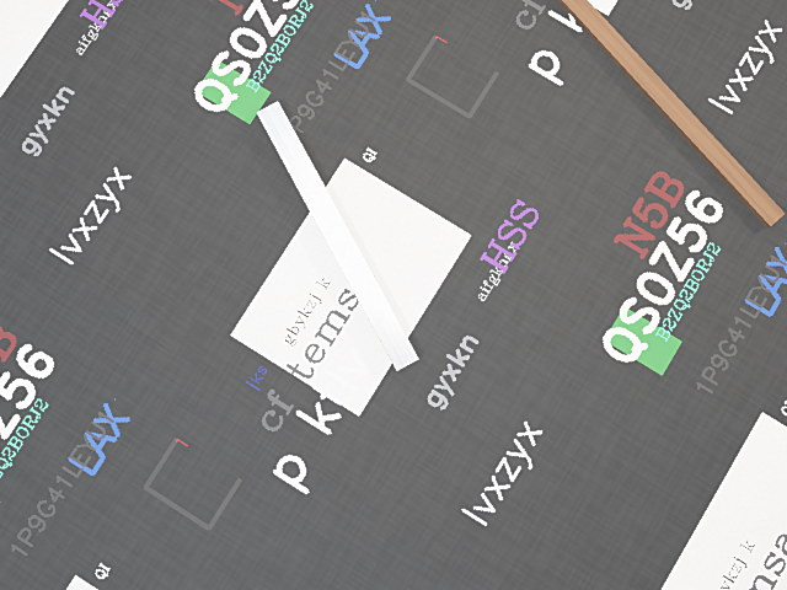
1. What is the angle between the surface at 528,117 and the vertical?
90 deg.
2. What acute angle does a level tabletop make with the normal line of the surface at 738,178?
89 deg.
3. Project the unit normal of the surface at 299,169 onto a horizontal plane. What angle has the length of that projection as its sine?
0 deg.
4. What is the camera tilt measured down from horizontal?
83 deg.
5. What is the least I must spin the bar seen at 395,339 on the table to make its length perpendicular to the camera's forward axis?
61 deg.
